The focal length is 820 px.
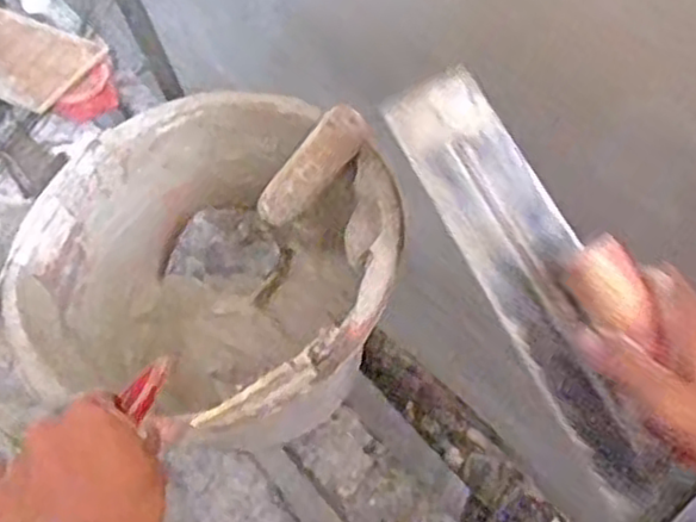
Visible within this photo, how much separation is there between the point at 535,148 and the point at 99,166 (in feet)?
1.836

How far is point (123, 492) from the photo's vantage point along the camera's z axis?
0.415 meters

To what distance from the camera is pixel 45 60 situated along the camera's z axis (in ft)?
2.964

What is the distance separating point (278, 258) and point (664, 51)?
413mm

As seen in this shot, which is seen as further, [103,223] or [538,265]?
[103,223]

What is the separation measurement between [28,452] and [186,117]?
0.317m

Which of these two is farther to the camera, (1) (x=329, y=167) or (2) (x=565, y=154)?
(2) (x=565, y=154)

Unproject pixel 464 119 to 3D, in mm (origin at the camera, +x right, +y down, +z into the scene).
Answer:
(77, -93, 536)

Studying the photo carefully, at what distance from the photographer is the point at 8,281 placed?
0.591m

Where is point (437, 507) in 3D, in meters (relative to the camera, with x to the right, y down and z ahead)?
(0.075, 0.204, 0.673)

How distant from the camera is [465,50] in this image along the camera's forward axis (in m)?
0.990

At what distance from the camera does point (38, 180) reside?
0.888 metres

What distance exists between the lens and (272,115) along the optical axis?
0.646m

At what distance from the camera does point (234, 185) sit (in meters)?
0.712

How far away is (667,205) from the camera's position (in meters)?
0.892

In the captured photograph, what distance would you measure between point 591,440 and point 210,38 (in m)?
1.234

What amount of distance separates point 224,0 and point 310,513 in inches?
39.45

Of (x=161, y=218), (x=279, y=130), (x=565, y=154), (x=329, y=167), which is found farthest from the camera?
(x=565, y=154)

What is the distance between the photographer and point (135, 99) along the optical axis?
3.083 feet

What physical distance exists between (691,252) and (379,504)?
0.476m

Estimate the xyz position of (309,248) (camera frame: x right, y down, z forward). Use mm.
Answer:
(-35, -11, 739)

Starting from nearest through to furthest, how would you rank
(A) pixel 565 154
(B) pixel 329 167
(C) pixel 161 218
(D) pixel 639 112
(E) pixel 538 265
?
1. (E) pixel 538 265
2. (B) pixel 329 167
3. (C) pixel 161 218
4. (D) pixel 639 112
5. (A) pixel 565 154
